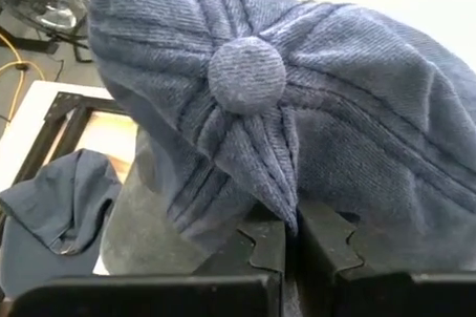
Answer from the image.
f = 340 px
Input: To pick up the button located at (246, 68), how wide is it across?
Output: 0.021 m
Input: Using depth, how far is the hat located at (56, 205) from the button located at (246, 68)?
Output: 0.533 m
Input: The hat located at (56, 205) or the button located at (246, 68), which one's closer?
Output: the button
